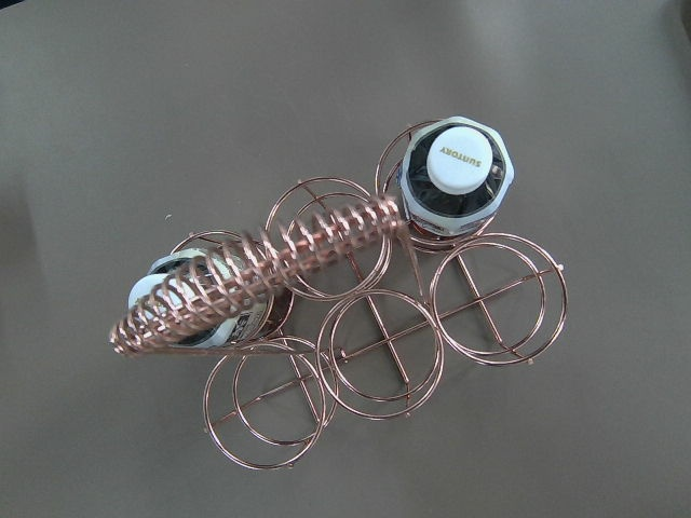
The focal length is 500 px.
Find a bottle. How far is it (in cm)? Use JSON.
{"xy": [457, 169], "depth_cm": 24.1}
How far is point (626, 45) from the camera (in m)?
0.443
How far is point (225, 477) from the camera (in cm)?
46.1
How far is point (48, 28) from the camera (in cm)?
51.9
